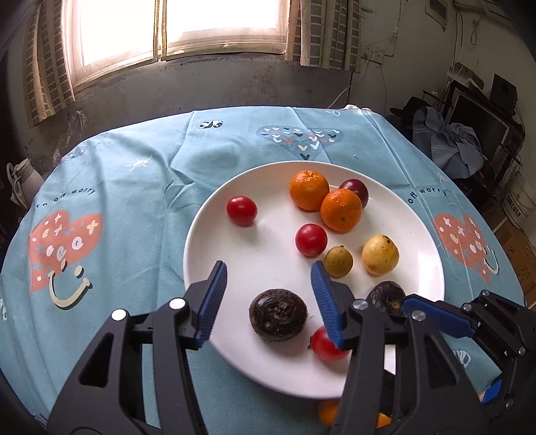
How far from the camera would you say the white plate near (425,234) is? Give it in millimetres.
Approx. 185 mm.
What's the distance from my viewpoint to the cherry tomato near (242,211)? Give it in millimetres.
Approx. 199 mm.
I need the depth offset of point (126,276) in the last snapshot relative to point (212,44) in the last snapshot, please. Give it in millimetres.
Approx. -473 mm.
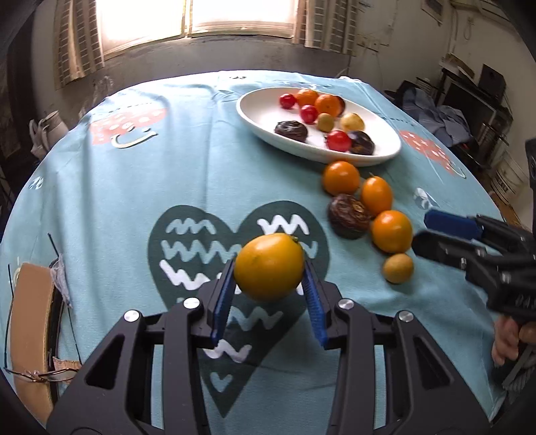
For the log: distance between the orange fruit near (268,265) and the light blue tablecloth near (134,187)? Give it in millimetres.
Approx. 170 mm.
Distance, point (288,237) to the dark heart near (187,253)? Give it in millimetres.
Approx. 81 mm.
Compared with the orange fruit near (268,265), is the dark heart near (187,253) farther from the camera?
Yep.
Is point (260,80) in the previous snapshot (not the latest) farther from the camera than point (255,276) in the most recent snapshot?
Yep.
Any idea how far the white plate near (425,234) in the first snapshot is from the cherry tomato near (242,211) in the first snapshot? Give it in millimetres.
Approx. 209 mm.
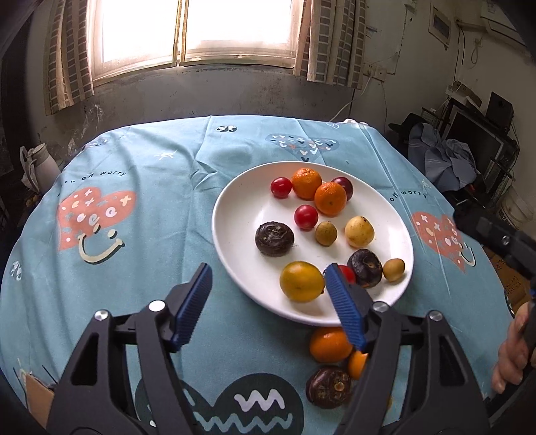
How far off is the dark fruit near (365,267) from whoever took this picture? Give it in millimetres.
Approx. 194 mm.
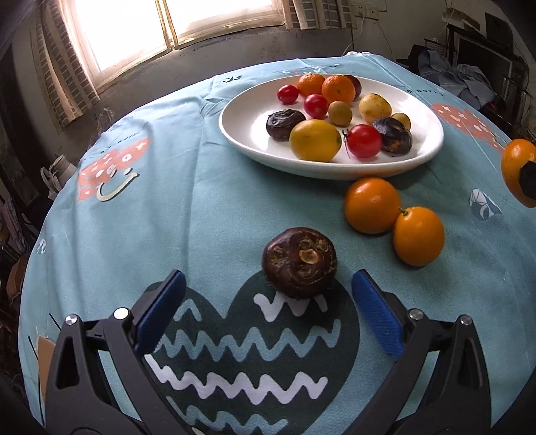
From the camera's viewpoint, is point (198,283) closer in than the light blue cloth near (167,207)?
Yep.
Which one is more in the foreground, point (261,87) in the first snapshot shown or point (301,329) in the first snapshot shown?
Point (301,329) in the first snapshot shown.
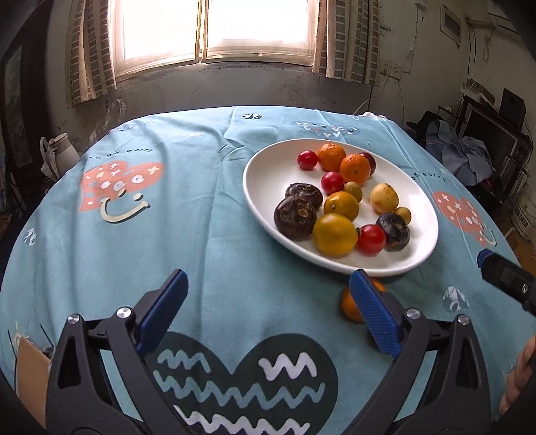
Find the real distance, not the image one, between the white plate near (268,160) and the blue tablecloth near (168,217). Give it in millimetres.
Approx. 151 mm.
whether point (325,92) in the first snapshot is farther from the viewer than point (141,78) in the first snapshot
Yep.
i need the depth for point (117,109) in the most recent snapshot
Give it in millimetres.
Approx. 743 mm.
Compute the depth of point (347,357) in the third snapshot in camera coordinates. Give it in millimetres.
Approx. 143 mm.
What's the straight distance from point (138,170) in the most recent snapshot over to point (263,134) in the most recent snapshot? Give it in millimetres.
Approx. 232 mm.
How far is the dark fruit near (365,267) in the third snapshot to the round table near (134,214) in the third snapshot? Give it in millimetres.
Approx. 294 mm.
